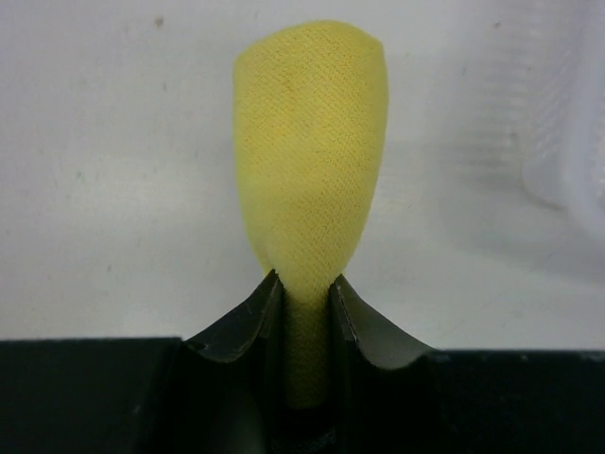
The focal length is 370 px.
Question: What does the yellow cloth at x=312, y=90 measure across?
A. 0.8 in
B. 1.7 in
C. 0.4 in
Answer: B.

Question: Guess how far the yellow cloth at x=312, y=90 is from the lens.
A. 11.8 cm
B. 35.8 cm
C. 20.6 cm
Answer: A.

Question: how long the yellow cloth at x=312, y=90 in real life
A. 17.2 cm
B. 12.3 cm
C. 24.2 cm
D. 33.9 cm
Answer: B.

